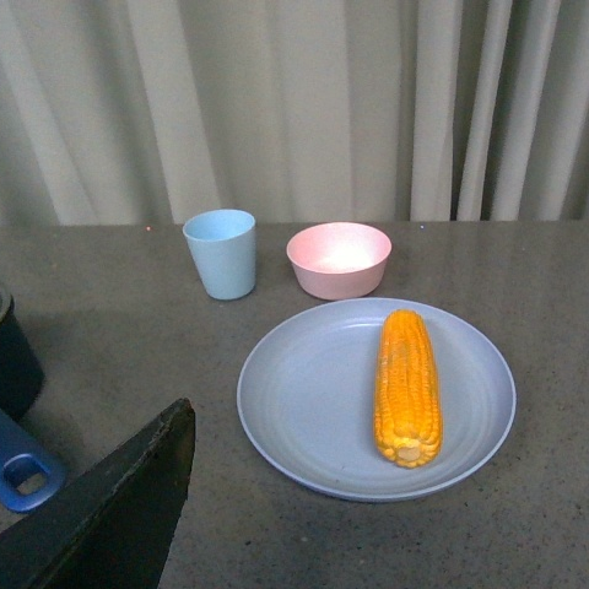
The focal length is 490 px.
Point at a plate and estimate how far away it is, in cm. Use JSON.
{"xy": [307, 377], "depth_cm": 43.3}
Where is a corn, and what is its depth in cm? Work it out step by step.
Location: (408, 411)
Endpoints: (376, 388), (437, 388)
Span in the image = 437 - 376 = 61 px
Physical span ≈ 4.6 cm
Depth = focal length · physical span / span in the image = 490 · 4.6 / 61 = 37.0 cm
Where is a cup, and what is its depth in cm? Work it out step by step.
Location: (225, 279)
Endpoints: (218, 210), (221, 298)
Span in the image = √((221 - 218)² + (298 - 210)²) = 88 px
Physical span ≈ 10.1 cm
Depth = focal length · physical span / span in the image = 490 · 10.1 / 88 = 56.2 cm
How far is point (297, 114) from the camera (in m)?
0.629
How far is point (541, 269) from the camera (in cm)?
59.9
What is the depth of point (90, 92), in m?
0.610
